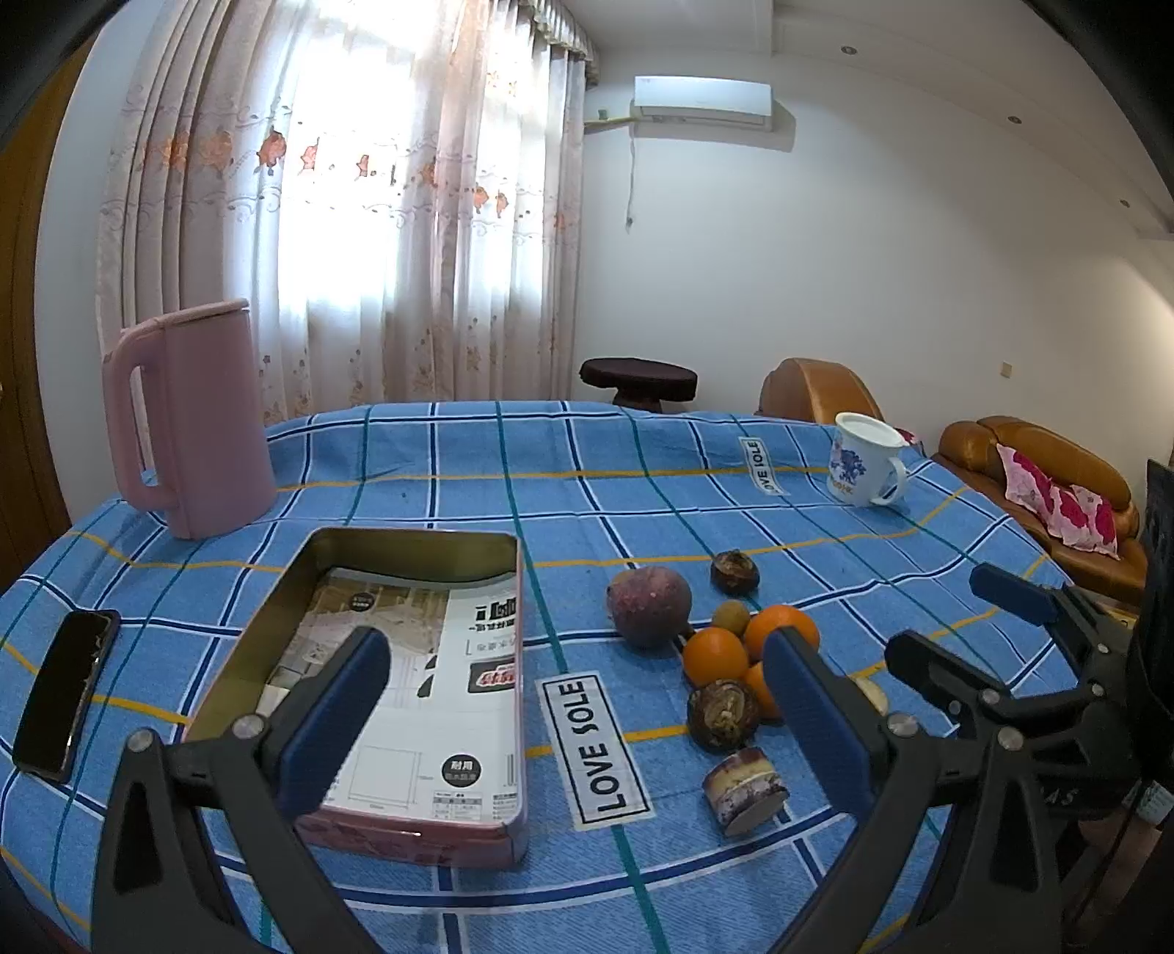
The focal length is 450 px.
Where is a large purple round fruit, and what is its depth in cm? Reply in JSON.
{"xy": [650, 601], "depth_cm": 25.1}
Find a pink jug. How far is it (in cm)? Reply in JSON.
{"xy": [202, 395], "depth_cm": 28.8}
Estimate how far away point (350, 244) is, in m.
1.03
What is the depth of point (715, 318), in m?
2.38
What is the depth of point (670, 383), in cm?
210.8
